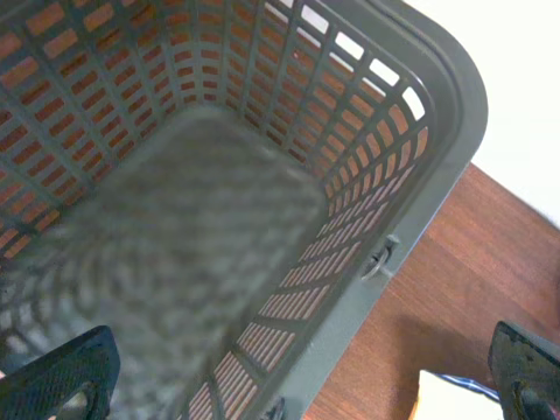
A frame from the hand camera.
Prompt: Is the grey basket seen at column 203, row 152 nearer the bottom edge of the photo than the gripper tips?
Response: No.

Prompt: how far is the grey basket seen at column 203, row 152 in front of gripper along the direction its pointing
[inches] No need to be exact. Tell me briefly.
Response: Approximately 15 in.

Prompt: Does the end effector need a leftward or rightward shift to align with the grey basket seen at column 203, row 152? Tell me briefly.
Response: The answer is left.

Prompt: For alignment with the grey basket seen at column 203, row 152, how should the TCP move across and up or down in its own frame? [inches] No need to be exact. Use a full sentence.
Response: It's 5 in left and 3 in down in the gripper's frame.

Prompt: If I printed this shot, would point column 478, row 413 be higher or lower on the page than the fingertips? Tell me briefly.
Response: In the shot, point column 478, row 413 appears lower than the fingertips.

